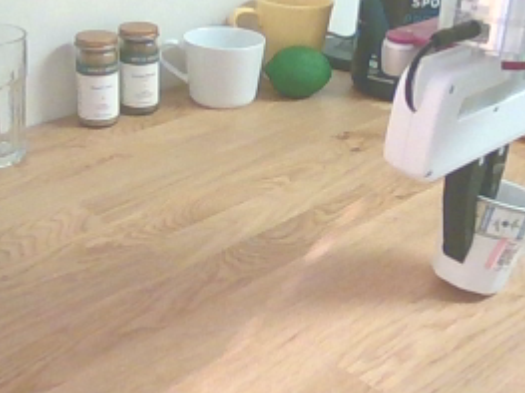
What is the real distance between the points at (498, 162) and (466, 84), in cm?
11.2
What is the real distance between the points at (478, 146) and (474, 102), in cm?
3.6
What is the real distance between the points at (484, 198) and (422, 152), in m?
0.124
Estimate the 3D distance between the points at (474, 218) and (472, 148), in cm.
8.0
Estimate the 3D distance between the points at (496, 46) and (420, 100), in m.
0.065
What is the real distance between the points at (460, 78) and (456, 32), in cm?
3.0
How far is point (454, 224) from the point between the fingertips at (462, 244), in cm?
2.5
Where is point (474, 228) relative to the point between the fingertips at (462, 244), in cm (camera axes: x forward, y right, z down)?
-2.1, 0.3, -1.5
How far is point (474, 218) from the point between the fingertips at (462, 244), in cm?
3.5
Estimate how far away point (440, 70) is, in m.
0.484
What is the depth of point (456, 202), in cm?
58.7
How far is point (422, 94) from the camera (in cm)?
48.8
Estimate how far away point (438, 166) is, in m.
0.508
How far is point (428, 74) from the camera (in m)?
0.486
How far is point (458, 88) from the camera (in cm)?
49.0
